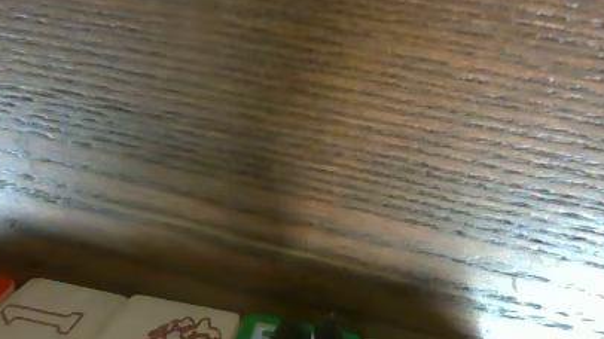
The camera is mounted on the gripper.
Measured from the camera, the spot at (482,228) is 4.1 inches away.
The camera is separated from the spot at (17,286) by 5.2 inches.
As far as I can tell, the spot at (524,149) is 3.8 inches from the camera.
Along the camera's viewing axis, the spot at (66,39) is 4.1 inches out.
The distance separating the spot at (66,39) and the spot at (262,167) is roughly 2.0 inches.
